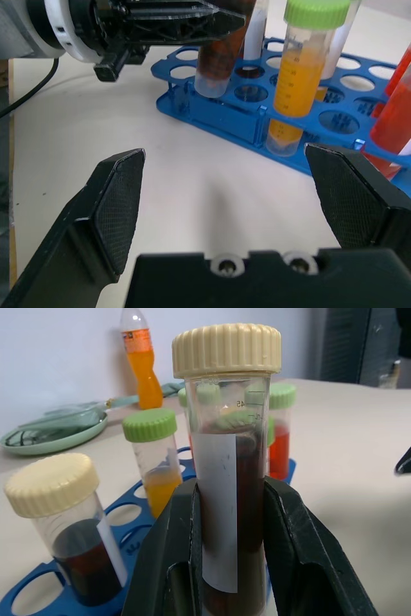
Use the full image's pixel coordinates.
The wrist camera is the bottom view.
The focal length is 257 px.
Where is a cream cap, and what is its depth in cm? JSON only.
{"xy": [226, 349], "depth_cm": 6.8}
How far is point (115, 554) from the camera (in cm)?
14.7
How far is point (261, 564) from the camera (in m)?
0.090
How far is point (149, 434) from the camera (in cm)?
17.2
